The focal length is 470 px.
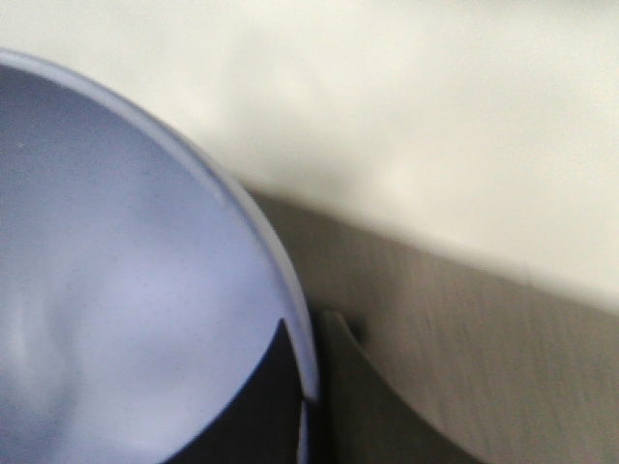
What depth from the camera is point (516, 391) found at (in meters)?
0.341

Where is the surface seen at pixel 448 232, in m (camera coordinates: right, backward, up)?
(0.121, -0.427, -0.009)

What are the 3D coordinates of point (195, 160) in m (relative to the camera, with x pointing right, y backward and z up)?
(-0.029, -0.118, 0.015)

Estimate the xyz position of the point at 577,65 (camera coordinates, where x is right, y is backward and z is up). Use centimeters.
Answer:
(16.3, -29.5, 9.7)

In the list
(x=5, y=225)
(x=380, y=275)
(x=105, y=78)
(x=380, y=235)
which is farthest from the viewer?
(x=105, y=78)

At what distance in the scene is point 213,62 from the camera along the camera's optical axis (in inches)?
15.52

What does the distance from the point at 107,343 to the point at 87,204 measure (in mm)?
43

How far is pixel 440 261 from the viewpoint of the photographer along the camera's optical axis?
1.337 ft

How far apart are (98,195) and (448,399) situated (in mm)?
286

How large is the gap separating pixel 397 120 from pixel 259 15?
12.9 cm

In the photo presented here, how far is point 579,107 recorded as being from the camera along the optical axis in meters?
0.313

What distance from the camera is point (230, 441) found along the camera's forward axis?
66 mm

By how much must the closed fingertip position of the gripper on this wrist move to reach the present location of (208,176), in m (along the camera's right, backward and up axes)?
(-0.027, -0.002, 0.043)

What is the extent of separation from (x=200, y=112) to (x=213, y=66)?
2.30 inches

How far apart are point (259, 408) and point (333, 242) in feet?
1.141

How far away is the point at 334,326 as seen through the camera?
10.6 cm

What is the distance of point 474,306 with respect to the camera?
0.382 m

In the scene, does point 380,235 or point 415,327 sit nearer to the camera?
point 415,327

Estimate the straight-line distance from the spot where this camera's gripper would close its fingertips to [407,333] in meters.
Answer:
0.268

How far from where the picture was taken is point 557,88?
310mm

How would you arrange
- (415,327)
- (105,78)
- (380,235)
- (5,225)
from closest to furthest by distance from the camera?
(5,225)
(415,327)
(380,235)
(105,78)

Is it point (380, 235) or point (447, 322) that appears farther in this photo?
point (380, 235)

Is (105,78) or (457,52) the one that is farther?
(105,78)

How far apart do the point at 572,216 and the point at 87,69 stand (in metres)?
0.450

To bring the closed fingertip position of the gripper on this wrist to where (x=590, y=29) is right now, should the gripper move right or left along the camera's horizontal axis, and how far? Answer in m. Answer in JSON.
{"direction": "right", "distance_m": 0.161}

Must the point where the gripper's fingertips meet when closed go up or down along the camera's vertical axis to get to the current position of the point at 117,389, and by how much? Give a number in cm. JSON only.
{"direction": "down", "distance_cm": 1.9}

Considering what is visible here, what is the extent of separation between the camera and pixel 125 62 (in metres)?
0.429
